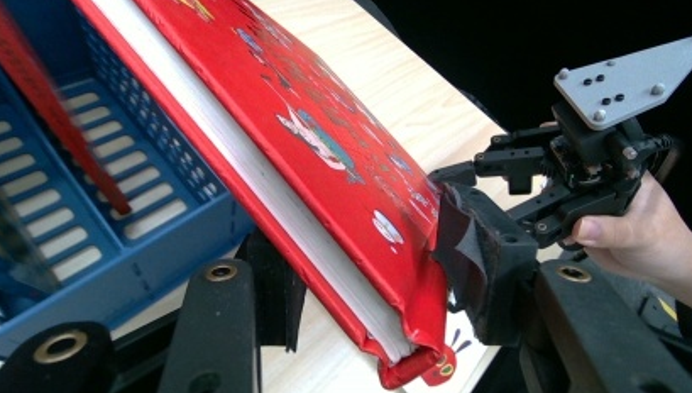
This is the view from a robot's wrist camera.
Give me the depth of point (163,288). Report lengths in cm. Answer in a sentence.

Point (163,288) sits about 31.2 centimeters away.

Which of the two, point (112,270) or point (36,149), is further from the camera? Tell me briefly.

Point (36,149), by depth.

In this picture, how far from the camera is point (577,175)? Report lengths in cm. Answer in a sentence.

It's about 24.8 centimeters away.

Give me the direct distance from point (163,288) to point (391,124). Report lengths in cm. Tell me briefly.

Estimated: 34.0 centimeters.

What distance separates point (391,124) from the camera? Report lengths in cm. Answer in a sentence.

It's roughly 50.3 centimeters from the lens.

